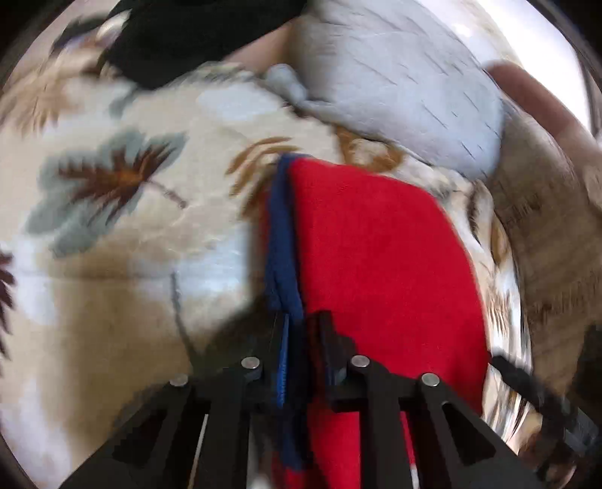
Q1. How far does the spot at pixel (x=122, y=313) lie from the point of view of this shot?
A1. 4.0 inches

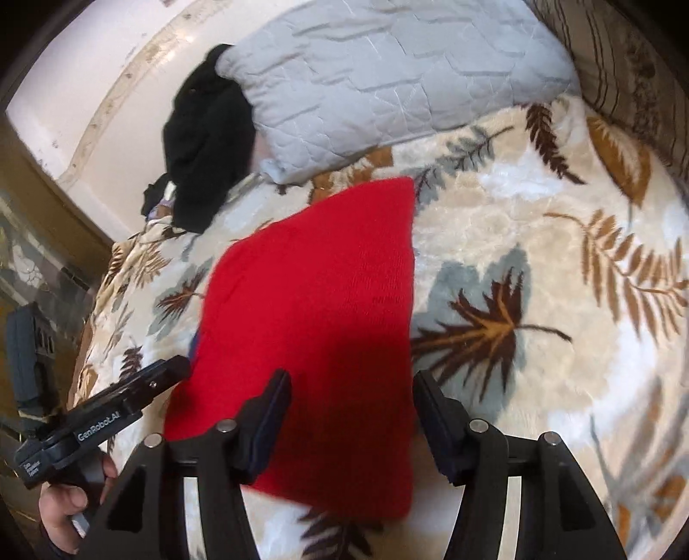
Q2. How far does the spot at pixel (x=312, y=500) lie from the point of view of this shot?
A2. 4.5 inches

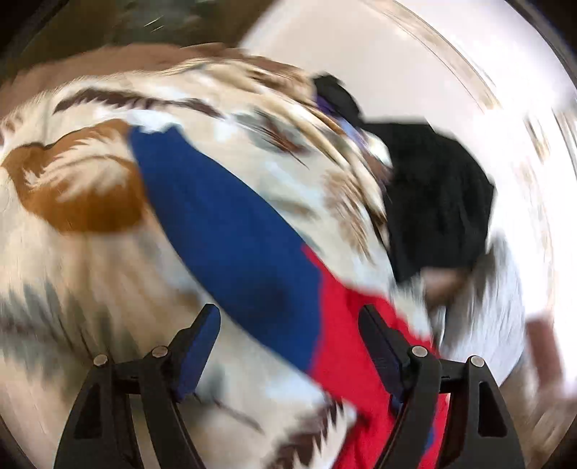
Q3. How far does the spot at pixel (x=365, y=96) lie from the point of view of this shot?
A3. 25.0 inches

